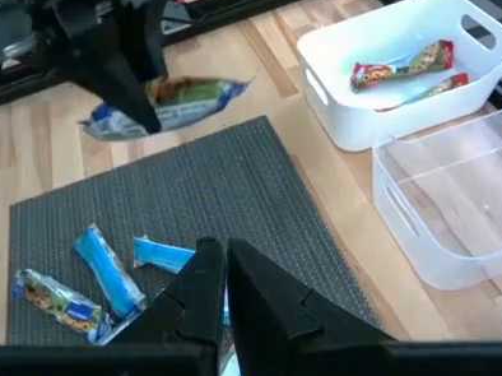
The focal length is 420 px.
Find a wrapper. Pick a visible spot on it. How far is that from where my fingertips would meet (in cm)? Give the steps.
Where the fingertips would meet: at (232, 260), depth ~ 10.9 cm
Wrapper: at (428, 60), depth ~ 49.3 cm
Forward = object depth - fingertip depth = 49.3 - 10.9 = 38.4 cm
Right of the fingertips ~ 27.4 cm
Down from the fingertips ~ -17.3 cm
Straight-line distance = sqrt(forward**2 + right**2 + down**2) = sqrt(38.4**2 + 27.4**2 + (-17.3)**2) = 50.2 cm
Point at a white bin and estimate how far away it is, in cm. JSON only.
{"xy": [386, 33], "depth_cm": 50.3}
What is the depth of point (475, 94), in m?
0.44
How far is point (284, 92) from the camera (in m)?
0.56
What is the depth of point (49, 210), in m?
0.53
